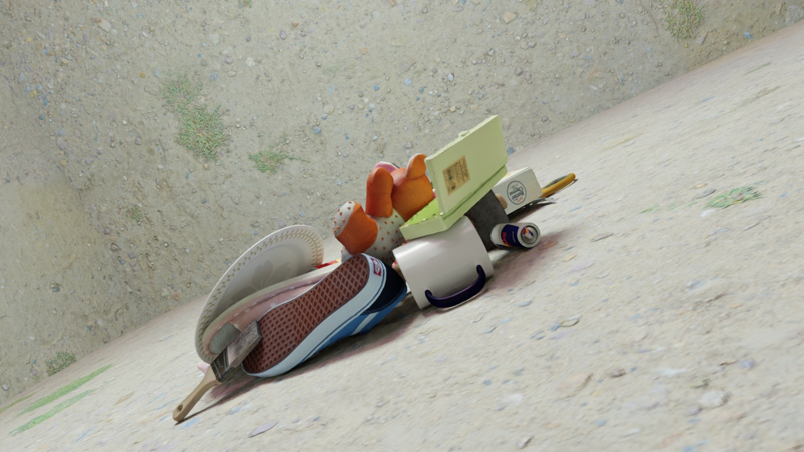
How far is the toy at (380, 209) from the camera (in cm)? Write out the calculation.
Opposite edges: (413, 155), (347, 259)
Real size parallel to the image plane: about 16.0 cm
Size in pixels = sqrt((413 - 347)^2 + (259 - 155)^2) = 123 px
Focal length: about 580 px
Distance = focal length * real size / size in pixels = 580 * 16.0 / 123 = 75.4 cm
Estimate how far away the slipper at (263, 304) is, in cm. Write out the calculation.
Opposite edges: (202, 360), (336, 260)
Real size parallel to the image plane: about 23.4 cm
Size in pixels = sqrt((336 - 202)^2 + (360 - 260)^2) = 167 px
Distance = focal length * real size / size in pixels = 580 * 23.4 / 167 = 81.3 cm
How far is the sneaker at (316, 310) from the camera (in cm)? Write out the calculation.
Opposite edges: (243, 369), (395, 271)
Real size parallel to the image plane: about 22.3 cm
Size in pixels = sqrt((395 - 243)^2 + (369 - 271)^2) = 181 px
Distance = focal length * real size / size in pixels = 580 * 22.3 / 181 = 71.5 cm
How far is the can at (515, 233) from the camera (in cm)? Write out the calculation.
Opposite edges: (490, 235), (540, 235)
Real size parallel to the image plane: about 6.8 cm
Size in pixels = 540 - 490 = 50 px
Distance = focal length * real size / size in pixels = 580 * 6.8 / 50 = 78.9 cm
